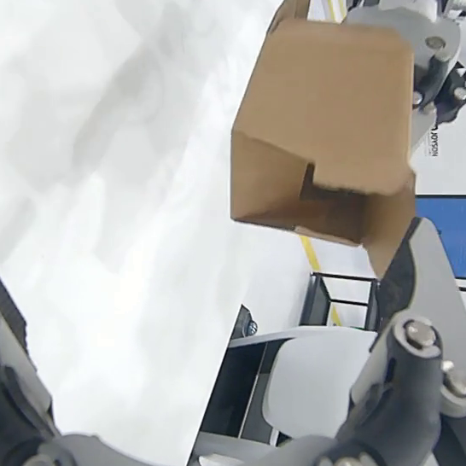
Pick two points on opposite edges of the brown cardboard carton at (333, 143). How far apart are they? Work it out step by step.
Physical size: about 12.2 cm
Edges: (299, 232), (378, 27)
Size in the image = sqrt((378 - 299)^2 + (232 - 27)^2) = 220 px
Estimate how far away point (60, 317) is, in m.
0.263
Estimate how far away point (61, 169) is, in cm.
26.1
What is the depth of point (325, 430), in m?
0.533
